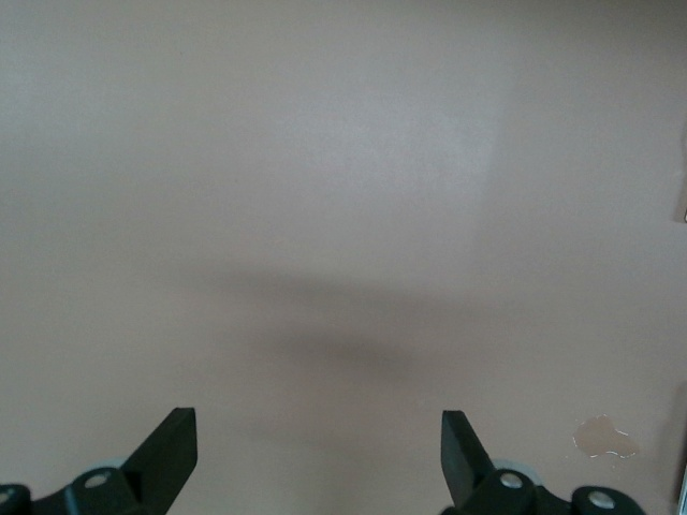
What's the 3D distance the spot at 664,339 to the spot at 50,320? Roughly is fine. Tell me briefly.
Somewhere around 83 cm.

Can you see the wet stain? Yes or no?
yes

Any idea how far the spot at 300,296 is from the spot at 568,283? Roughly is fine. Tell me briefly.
approx 35 cm

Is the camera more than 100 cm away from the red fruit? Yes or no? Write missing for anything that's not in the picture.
missing

